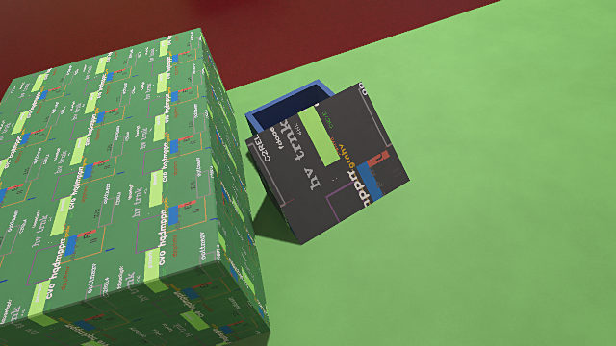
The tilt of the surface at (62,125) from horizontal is 0°.
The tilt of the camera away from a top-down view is 42°.
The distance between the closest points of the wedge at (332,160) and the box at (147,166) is 0.6 in.
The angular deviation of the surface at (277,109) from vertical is 1°.
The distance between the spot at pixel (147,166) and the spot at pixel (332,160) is 5.2 in.
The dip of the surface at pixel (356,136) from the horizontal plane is 46°.
